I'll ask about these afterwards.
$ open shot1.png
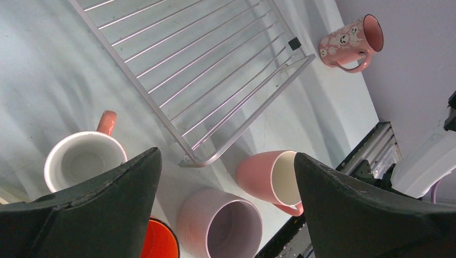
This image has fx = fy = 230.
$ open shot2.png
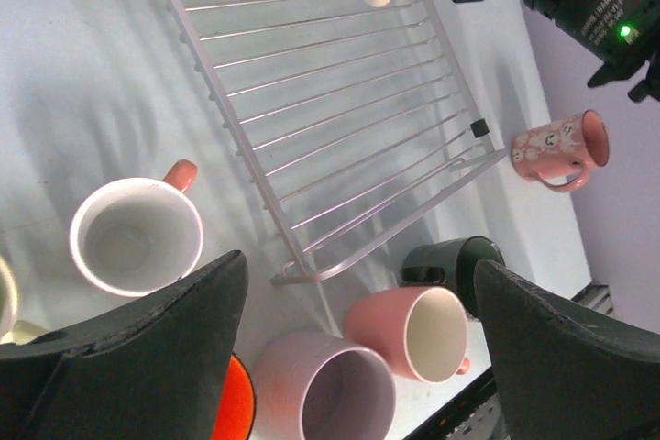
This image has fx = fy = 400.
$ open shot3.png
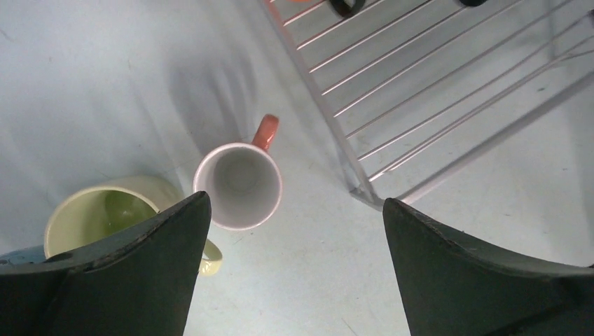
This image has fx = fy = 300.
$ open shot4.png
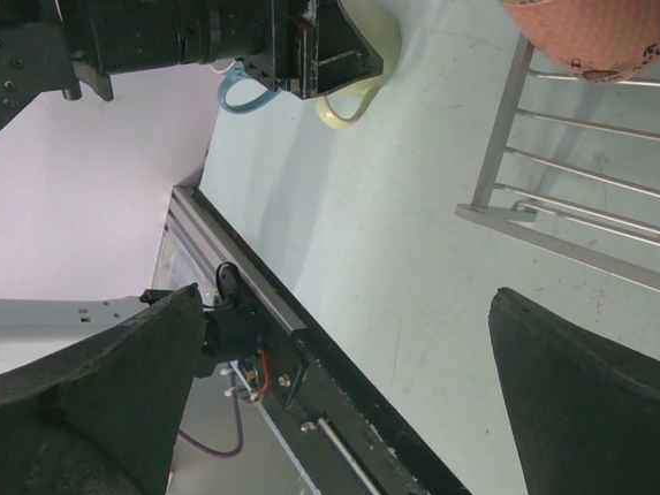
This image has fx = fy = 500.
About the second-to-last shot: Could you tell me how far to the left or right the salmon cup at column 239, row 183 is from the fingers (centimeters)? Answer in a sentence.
That's 6.0 centimetres left.
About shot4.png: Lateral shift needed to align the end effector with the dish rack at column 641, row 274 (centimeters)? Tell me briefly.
Maybe 13.0 centimetres right.
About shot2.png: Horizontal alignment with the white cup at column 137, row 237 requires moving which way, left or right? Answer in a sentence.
That's left.
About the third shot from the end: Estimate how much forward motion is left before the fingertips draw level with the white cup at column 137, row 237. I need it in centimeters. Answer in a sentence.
The white cup at column 137, row 237 is 9.9 centimetres ahead.
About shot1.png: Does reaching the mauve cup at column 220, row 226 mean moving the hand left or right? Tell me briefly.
Hmm, left.
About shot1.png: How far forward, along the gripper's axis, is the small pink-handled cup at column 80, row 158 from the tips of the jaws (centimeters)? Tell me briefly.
Approx. 7.1 centimetres.
